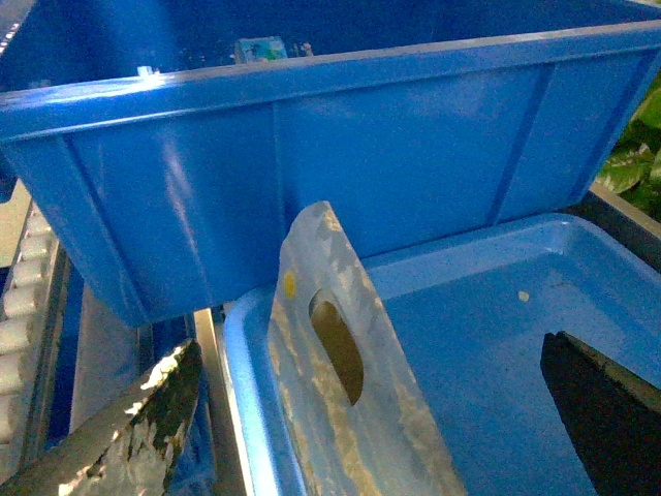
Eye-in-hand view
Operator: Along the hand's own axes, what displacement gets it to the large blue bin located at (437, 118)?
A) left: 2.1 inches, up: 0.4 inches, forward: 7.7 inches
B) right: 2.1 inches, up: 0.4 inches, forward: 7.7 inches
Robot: B)
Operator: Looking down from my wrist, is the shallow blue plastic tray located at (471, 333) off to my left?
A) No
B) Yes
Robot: A)
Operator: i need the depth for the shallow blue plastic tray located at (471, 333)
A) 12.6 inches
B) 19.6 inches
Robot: A)
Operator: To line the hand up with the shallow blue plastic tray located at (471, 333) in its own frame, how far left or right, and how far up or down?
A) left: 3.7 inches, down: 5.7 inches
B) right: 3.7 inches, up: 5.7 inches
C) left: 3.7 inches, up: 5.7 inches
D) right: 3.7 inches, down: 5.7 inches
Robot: D)
